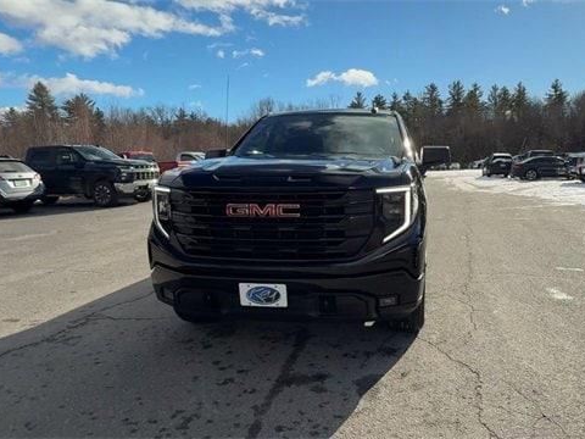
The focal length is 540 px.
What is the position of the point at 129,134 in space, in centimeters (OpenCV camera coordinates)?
(-1493, -778, 4924)

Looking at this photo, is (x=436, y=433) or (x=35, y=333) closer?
(x=436, y=433)

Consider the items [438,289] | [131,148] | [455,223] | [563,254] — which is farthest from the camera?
[131,148]

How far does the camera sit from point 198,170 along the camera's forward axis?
3.91 m

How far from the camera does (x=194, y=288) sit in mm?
3652

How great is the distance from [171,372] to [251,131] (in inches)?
113

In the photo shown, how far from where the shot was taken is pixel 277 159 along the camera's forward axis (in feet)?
14.0

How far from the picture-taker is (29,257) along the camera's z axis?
26.9 feet

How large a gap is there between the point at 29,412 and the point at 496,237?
27.0 feet

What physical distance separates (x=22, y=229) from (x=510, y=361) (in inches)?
431

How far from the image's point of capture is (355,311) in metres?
3.44

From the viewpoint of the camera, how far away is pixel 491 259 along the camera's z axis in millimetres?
7511

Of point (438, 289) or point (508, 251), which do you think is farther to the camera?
point (508, 251)

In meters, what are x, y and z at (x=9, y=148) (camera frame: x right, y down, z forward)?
(-20.97, -5.28, 39.64)

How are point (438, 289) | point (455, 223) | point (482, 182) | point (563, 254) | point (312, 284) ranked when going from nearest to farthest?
point (312, 284), point (438, 289), point (563, 254), point (455, 223), point (482, 182)

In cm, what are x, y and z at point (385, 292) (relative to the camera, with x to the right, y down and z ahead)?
(60, 47, 345)

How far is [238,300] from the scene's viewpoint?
3.54 m

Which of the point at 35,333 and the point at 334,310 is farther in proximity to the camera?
the point at 35,333

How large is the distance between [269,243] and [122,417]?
1.37 meters

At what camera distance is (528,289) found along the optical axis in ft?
19.0

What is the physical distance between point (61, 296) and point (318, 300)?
11.7 feet

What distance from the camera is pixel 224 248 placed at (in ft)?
12.0

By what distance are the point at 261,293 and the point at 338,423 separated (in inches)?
36.7
